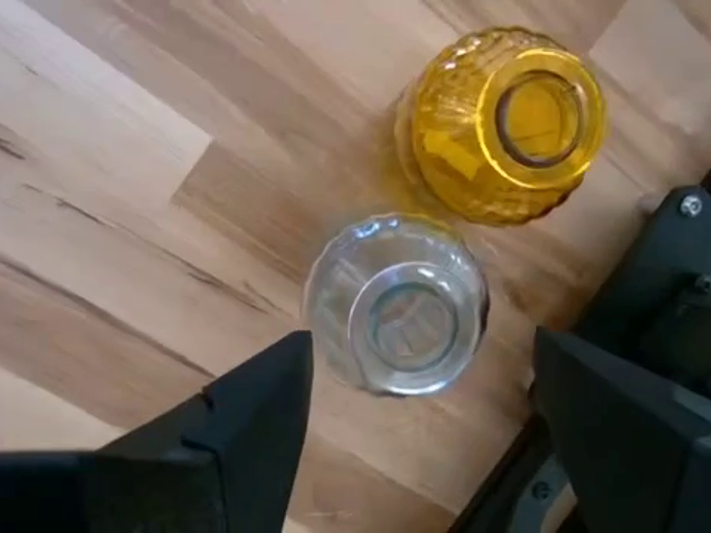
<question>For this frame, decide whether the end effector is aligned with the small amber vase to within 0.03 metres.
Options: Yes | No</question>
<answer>No</answer>
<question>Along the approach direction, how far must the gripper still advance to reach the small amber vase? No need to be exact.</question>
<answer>0.04 metres</answer>
